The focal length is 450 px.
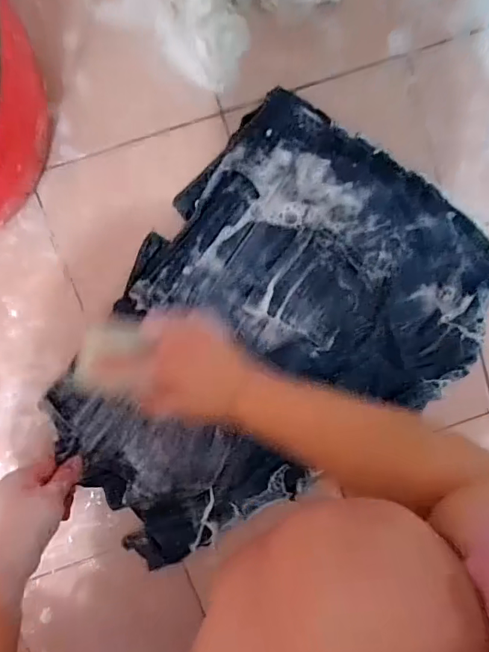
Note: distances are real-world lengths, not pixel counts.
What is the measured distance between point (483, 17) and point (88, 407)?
564 millimetres

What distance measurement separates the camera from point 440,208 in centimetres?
48.3

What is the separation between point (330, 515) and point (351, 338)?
28.7 centimetres

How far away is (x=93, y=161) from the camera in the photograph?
1.548 ft

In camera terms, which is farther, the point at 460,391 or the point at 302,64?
the point at 460,391

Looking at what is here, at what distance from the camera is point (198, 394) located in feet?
1.374

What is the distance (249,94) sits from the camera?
18.65 inches

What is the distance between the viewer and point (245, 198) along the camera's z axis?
47.5cm

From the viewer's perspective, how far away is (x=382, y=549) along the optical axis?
0.700ft

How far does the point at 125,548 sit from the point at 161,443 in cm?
13.2

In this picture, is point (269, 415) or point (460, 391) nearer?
point (269, 415)

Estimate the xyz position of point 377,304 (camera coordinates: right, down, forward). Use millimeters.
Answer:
(147, -23, 499)

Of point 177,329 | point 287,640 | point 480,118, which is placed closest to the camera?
point 287,640

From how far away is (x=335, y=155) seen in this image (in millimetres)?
468

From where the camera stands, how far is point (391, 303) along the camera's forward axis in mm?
499

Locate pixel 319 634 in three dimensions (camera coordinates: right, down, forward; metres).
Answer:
(0.034, 0.139, 0.197)

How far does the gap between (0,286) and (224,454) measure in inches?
11.54

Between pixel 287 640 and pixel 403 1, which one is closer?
pixel 287 640

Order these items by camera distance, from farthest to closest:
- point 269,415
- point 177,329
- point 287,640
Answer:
point 177,329
point 269,415
point 287,640

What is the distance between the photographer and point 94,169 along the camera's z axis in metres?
0.473

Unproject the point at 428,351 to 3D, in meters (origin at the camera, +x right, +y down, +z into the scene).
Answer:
(0.206, 0.029, 0.503)

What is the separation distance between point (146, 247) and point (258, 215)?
0.121m

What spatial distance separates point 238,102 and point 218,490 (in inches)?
16.21
